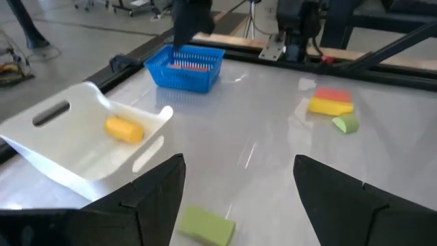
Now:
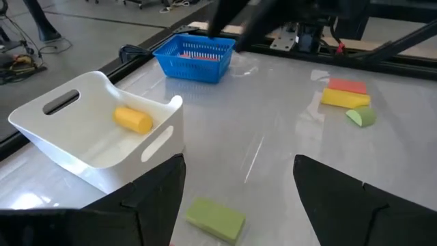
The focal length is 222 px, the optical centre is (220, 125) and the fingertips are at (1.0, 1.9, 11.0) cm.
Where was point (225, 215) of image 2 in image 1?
[215, 222]
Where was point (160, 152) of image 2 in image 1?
[151, 162]
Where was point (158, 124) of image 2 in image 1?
[149, 134]
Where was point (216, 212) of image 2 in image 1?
[207, 220]
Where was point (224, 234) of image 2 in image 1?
[214, 241]
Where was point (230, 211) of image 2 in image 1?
[221, 218]
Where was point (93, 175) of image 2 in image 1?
[84, 186]
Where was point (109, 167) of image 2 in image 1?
[100, 178]
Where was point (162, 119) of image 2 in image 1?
[153, 129]
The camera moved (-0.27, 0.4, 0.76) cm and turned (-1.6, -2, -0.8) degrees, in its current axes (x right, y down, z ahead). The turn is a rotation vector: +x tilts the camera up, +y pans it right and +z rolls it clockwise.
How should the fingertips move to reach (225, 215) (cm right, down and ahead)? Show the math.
Same point in image 1: (215, 222)
Lens distortion: small
Without the rotation = (215, 222) rotated by (1.6, 2, 0.8) degrees = (221, 215)
Parallax in x = 221 - 225 = -4 px, too small to triangulate
Depth by eye ≈ 24.6 cm
Right of the camera = (x - centre x) × depth / focal length = (225 - 220) × 24.6 / 222 = 0.6 cm
Down from the camera = (y - centre y) × depth / focal length = (215 - 125) × 24.6 / 222 = 10.0 cm
Offset = (right, down, depth) - fingertips = (0.6, 10.0, 24.6) - (1.0, 1.9, 11.0) = (-0.4, 8.1, 13.6) cm
Would closing now pinch that exact spot? no
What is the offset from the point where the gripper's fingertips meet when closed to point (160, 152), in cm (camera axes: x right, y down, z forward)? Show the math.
Same point in image 1: (151, 162)
Lens distortion: small
Without the rotation = (151, 162) rotated by (1.6, 2, 0.8) degrees = (159, 154)
Parallax in y = 154 - 152 = 2 px, too small to triangulate
Depth by eye ≈ 28.1 cm
Right of the camera = (x - centre x) × depth / focal length = (160 - 220) × 28.1 / 222 = -7.6 cm
Down from the camera = (y - centre y) × depth / focal length = (152 - 125) × 28.1 / 222 = 3.4 cm
Offset = (right, down, depth) - fingertips = (-7.6, 3.4, 28.1) - (1.0, 1.9, 11.0) = (-8.6, 1.5, 17.1) cm
Would closing now pinch that exact spot? no
